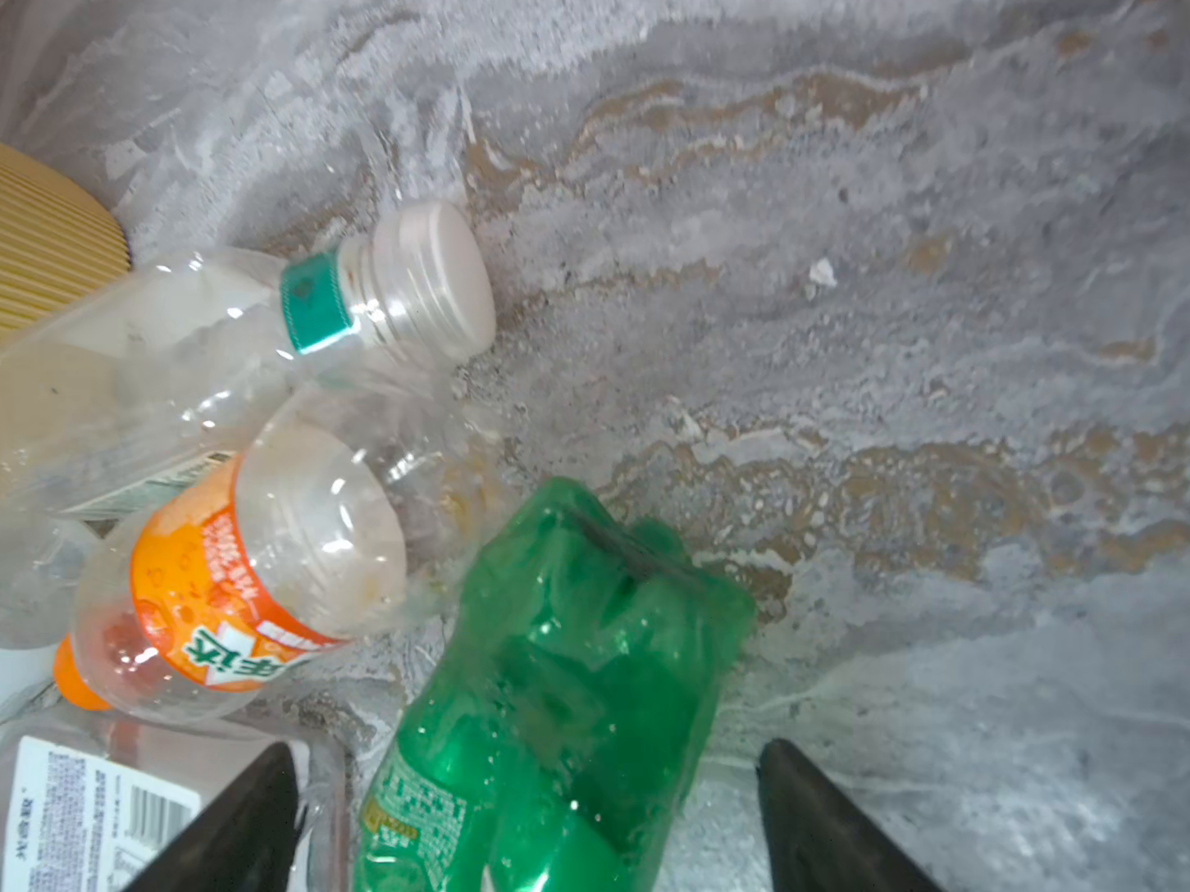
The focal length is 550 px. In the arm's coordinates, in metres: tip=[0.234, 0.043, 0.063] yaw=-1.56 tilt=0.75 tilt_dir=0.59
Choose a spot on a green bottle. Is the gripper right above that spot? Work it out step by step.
Green bottle: pixel (534, 777)
Where the gripper would land: (561, 754)
Gap right in the image ≈ -0.006 m
Gap up in the image ≈ -0.005 m
Image right, in the arm's axes = (cos(yaw), sin(yaw)) = (cos(-1.56), sin(-1.56)) = (0.011, -1.000)
Image up, in the arm's axes = (-sin(yaw), cos(yaw)) = (1.000, 0.011)
Move = gap right × image right + gap up × image up = -0.006 × (0.011, -1.000) + (-0.005) × (1.000, 0.011) = (-0.005, 0.006) m
New position = tip + move = (0.234, 0.043) + (-0.005, 0.006) = (0.229, 0.049) m
Length of the move = √((-0.005)² + 0.006²) = 0.008 m
Lined up (within 0.02 m)? 0.008 < 0.02, so yes
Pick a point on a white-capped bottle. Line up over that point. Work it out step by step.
White-capped bottle: pixel (129, 394)
Where the gripper would land: (561, 754)
Gap right in the image ≈ -0.127 m
Gap up in the image ≈ 0.075 m
Image right, in the arm's axes = (cos(yaw), sin(yaw)) = (cos(-1.56), sin(-1.56)) = (0.011, -1.000)
Image up, in the arm's axes = (-sin(yaw), cos(yaw)) = (1.000, 0.011)
Move = gap right × image right + gap up × image up = -0.127 × (0.011, -1.000) + 0.075 × (1.000, 0.011) = (0.074, 0.128) m
New position = tip + move = (0.234, 0.043) + (0.074, 0.128) = (0.308, 0.171) m
Length of the move = √(0.074² + 0.128²) = 0.148 m
Lined up to begin with (within 0.02 m)? 0.148 ≥ 0.02, so no
